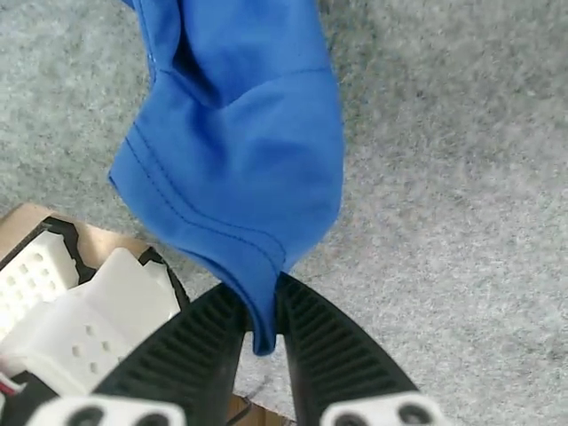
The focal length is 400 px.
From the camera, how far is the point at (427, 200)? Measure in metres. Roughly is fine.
Roughly 0.21 metres
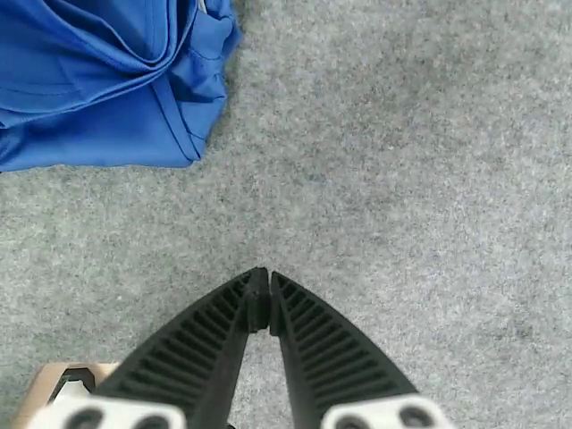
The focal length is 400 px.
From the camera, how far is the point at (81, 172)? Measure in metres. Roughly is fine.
Roughly 0.23 metres
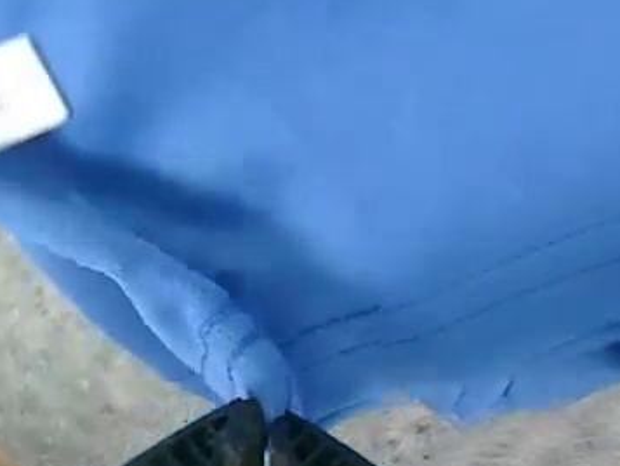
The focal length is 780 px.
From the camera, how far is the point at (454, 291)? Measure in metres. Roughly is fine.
Roughly 0.15 metres
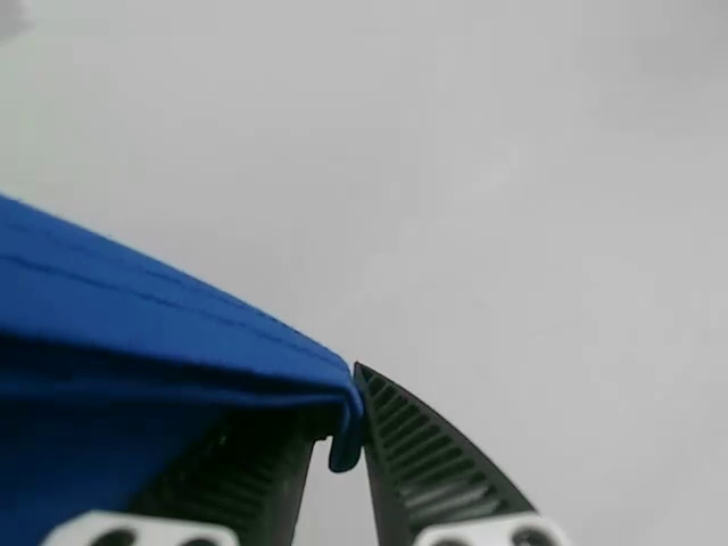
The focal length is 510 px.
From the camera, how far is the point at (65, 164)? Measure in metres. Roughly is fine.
Roughly 0.42 metres
